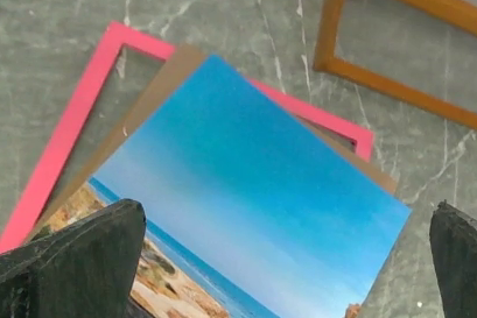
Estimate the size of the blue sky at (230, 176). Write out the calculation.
True span ≈ 29.4 cm
Endpoints: (154, 115), (369, 286)
Span in pixels = √((369 - 154)² + (286 - 115)²) = 275 px
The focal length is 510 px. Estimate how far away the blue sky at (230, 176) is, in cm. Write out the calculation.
Distance = focal length · true span / span in pixels = 510 · 29.4 / 275 = 54.5 cm
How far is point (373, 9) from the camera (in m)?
0.74
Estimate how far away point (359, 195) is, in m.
0.58
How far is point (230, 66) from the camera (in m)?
0.58
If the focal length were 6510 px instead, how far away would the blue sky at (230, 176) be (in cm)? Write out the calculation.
Distance = focal length · true span / span in pixels = 6510 · 29.4 / 275 = 696.0 cm
